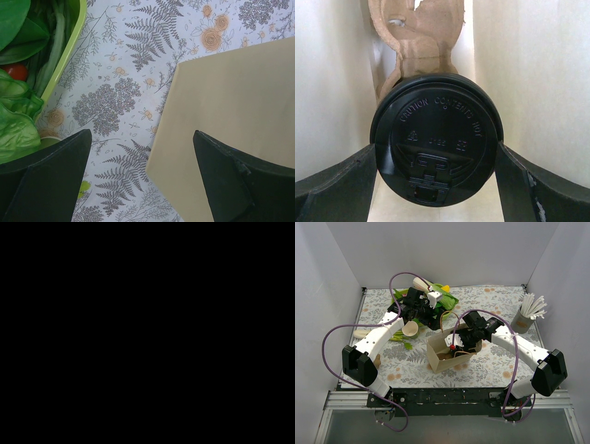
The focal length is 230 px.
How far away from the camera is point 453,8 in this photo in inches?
9.17

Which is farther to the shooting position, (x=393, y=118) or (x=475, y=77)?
(x=475, y=77)

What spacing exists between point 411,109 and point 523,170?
0.07 meters

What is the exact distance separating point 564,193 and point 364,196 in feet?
0.30

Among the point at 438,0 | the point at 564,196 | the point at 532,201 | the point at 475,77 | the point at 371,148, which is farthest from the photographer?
the point at 475,77

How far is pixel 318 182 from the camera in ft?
0.27

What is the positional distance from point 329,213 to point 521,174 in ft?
0.25

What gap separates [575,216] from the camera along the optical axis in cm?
6.0

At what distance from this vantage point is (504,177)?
12.5cm

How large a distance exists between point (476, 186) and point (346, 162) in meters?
0.09

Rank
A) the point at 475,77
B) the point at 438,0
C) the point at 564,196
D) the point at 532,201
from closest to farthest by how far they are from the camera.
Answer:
the point at 564,196 < the point at 532,201 < the point at 438,0 < the point at 475,77

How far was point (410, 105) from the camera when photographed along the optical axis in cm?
13.7

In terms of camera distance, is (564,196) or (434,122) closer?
(564,196)

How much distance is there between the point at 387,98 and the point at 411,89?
0.01 m

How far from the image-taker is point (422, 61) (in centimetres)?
20.5

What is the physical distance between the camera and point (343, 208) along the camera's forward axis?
9.1 cm

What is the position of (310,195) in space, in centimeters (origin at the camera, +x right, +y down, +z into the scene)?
(-4.1, 2.6, 6.9)

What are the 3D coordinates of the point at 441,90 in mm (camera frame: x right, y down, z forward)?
(-1, -11, 134)

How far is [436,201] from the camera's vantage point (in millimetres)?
155

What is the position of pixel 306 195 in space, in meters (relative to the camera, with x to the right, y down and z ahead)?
(-0.041, 0.025, 0.067)

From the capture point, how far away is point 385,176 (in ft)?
0.48

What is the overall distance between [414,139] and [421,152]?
0.033ft

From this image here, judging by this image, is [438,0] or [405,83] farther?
[438,0]
